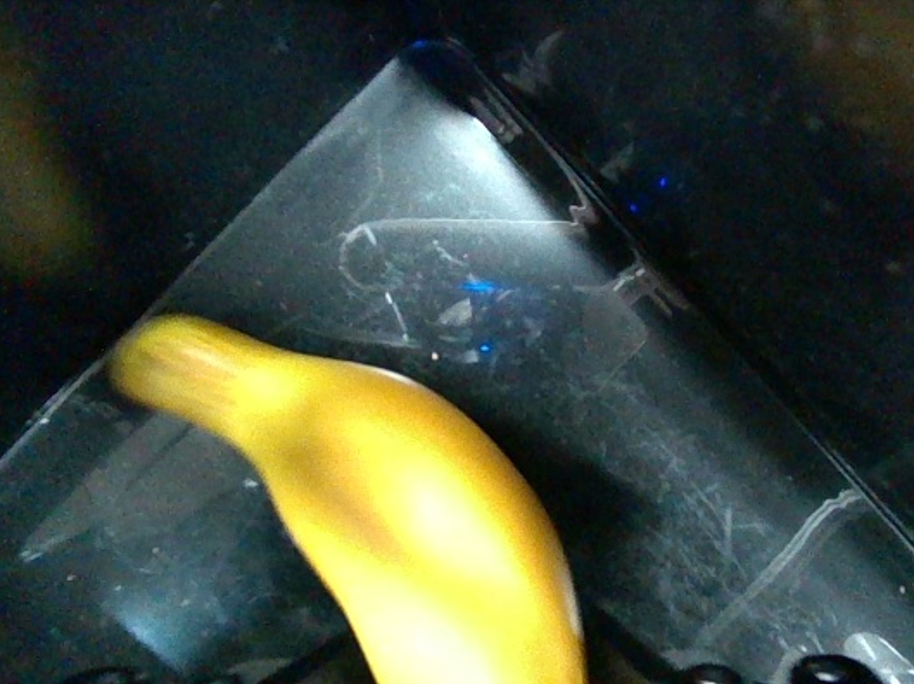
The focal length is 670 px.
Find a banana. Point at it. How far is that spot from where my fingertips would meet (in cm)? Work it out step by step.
Where the fingertips would meet: at (492, 614), depth ≈ 16.4 cm
Banana: at (418, 525), depth ≈ 10.3 cm
Forward = object depth - fingertip depth = 10.3 - 16.4 = -6.1 cm
Right of the fingertips ≈ -0.7 cm
Down from the fingertips ≈ -3.7 cm
Total distance = √(forward² + right² + down²) = √((-6.1)² + (-0.7)² + (-3.7)²) = 7.2 cm
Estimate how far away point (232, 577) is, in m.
0.146
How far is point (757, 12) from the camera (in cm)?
6.0
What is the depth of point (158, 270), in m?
0.129
